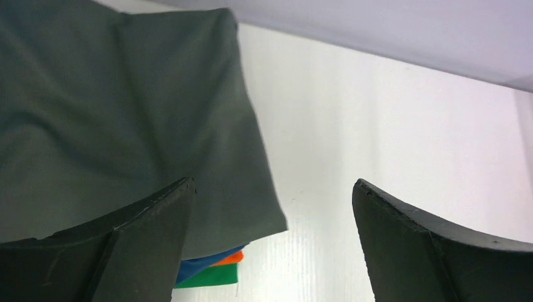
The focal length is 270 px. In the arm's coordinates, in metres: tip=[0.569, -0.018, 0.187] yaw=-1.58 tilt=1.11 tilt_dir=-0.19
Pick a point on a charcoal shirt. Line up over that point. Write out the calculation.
Charcoal shirt: pixel (125, 113)
Going straight down, the gripper lands at: (241, 192)
Offset right in the image ≈ -0.088 m
Offset up in the image ≈ 0.056 m
Image right, in the arm's axes = (cos(yaw), sin(yaw)) = (cos(-1.58), sin(-1.58)) = (-0.009, -1.000)
Image up, in the arm's axes = (-sin(yaw), cos(yaw)) = (1.000, -0.009)
Move = offset right × image right + offset up × image up = -0.088 × (-0.009, -1.000) + 0.056 × (1.000, -0.009) = (0.057, 0.087) m
New position = tip + move = (0.569, -0.018) + (0.057, 0.087) = (0.626, 0.069) m
Length of the move = √(0.057² + 0.087²) = 0.104 m
Lined up before the move (within 0.02 m)? 0.104 ≥ 0.02, so no
